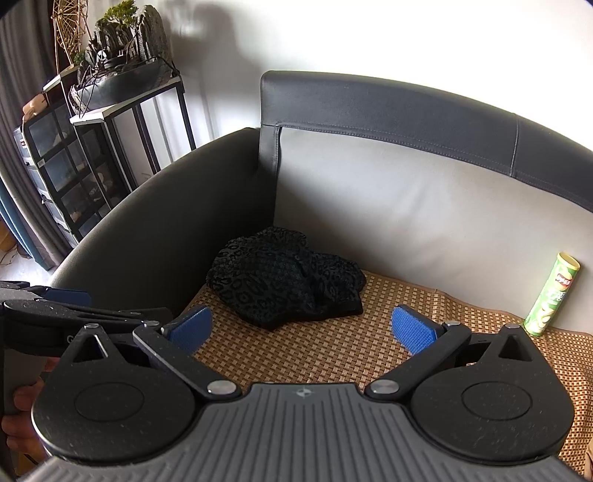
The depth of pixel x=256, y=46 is 24.6 in.
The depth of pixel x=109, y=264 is 16.9 in.
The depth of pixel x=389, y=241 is 25.7 in.
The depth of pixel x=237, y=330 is 21.2 in.
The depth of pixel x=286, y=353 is 19.6 in.
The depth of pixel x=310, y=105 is 23.1 in.
